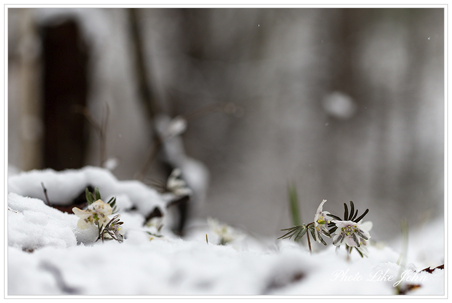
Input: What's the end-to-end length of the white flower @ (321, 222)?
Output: 0.7 in
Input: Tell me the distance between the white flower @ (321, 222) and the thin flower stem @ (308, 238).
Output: 0.4 in
